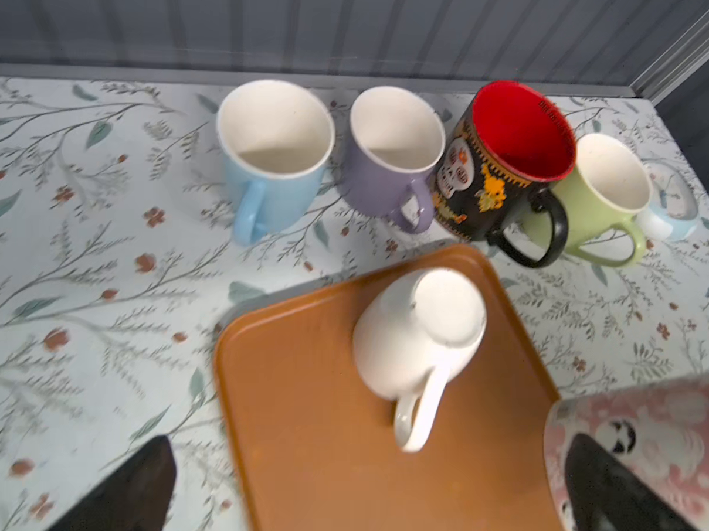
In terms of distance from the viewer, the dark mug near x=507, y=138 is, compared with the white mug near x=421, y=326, farther.
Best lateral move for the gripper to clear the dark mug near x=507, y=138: left.
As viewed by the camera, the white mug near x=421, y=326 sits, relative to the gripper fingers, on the right.
